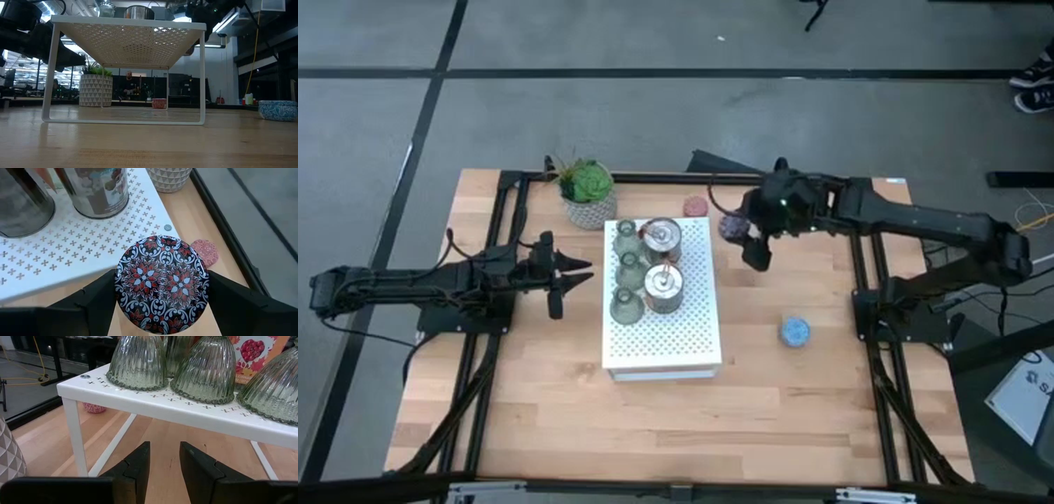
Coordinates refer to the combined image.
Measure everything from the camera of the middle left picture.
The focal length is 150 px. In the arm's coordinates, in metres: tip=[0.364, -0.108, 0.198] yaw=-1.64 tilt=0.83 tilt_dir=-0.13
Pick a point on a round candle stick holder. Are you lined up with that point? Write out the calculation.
Round candle stick holder: at (160, 284)
Where the gripper would land if it went straight down: (162, 277)
Offset right in the image ≈ -0.004 m
Offset up in the image ≈ -0.009 m
Image right, in the arm's axes = (cos(yaw), sin(yaw)) = (cos(-1.64), sin(-1.64)) = (-0.069, -0.998)
Image up, in the arm's axes = (-sin(yaw), cos(yaw)) = (0.998, -0.069)
Move = offset right × image right + offset up × image up = -0.004 × (-0.069, -0.998) + (-0.009) × (0.998, -0.069) = (-0.009, 0.005) m
Target = tip + move = (0.364, -0.108) + (-0.009, 0.005) = (0.355, -0.103) m
Distance to move = √((-0.009)² + 0.005²) = 0.010 m
Lined up (within 0.02 m)? 0.010 < 0.02, so yes
